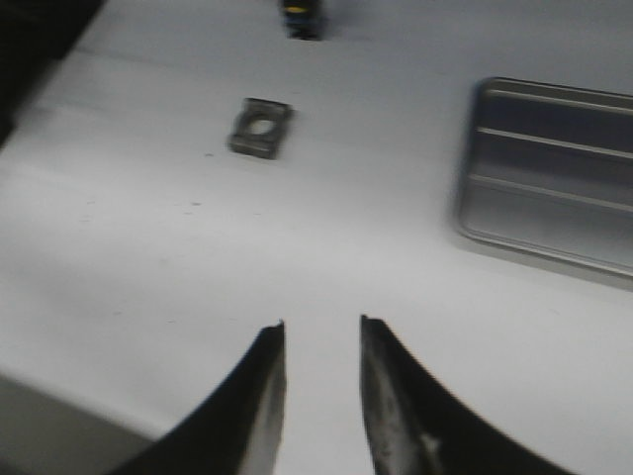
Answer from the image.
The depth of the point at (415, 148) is 38.1 centimeters.
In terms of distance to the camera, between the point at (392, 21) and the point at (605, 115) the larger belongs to the point at (392, 21).
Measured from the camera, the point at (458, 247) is 33.6 centimeters away.
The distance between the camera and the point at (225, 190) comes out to 38.6 centimeters.
